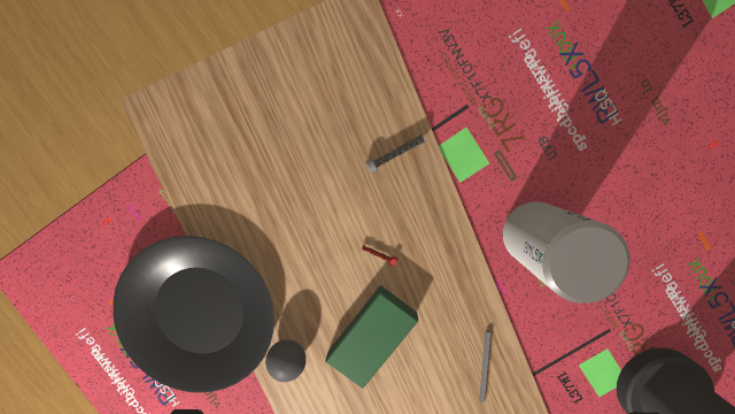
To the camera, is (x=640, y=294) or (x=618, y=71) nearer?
(x=618, y=71)

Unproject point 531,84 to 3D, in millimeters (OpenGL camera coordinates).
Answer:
(165, 123, -422)

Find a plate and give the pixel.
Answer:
(193,314)

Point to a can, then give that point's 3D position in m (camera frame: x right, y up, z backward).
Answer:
(567, 251), at (0.153, -0.034, -0.321)

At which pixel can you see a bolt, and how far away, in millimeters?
[394, 153], 424 millimeters

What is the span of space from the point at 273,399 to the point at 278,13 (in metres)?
1.004

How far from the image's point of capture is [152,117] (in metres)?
0.440

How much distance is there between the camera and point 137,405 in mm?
490

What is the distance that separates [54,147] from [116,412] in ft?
3.393

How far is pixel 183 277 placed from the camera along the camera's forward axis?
459 mm

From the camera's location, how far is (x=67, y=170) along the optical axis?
4.018 ft

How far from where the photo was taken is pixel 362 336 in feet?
1.432

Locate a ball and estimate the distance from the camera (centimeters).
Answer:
[285, 360], 42.9 centimeters

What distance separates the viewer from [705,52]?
411mm

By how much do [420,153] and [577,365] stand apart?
28.9 centimetres

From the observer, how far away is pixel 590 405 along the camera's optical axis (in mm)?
467

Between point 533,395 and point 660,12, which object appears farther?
point 533,395

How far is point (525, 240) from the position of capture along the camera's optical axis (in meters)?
0.371

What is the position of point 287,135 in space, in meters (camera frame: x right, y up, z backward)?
(-0.083, 0.075, -0.436)

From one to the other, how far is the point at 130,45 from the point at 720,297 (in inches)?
54.07

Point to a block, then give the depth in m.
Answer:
(371, 337), 0.436 m
